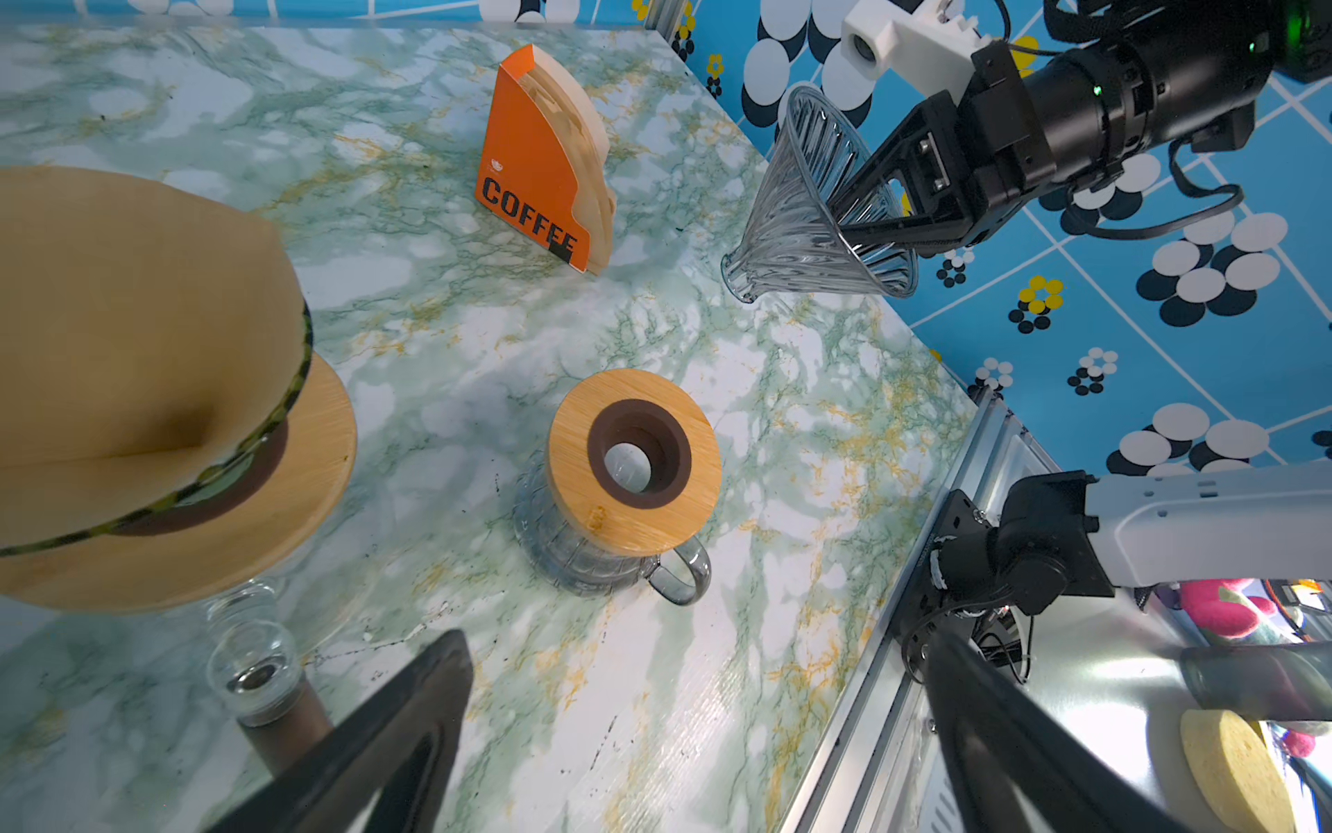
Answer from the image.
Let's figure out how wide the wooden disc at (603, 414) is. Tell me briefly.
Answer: Roughly 9.8 centimetres.
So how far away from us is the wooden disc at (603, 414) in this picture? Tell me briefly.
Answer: Approximately 25.6 centimetres.
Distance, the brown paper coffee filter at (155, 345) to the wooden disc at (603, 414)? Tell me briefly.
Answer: Looks like 16.6 centimetres.
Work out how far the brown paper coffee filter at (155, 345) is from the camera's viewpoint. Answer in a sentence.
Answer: The brown paper coffee filter at (155, 345) sits about 14.9 centimetres away.
